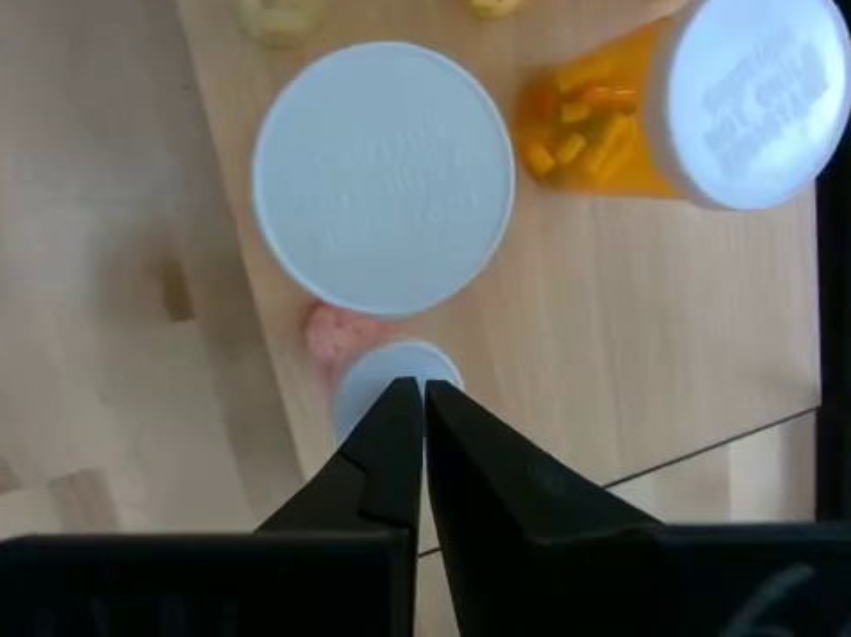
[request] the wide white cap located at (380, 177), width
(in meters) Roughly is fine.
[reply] 0.04
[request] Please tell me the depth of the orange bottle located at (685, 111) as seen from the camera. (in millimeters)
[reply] 105
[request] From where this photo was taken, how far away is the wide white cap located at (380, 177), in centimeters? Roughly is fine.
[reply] 9
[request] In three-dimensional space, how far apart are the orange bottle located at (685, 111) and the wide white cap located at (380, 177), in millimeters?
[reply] 60
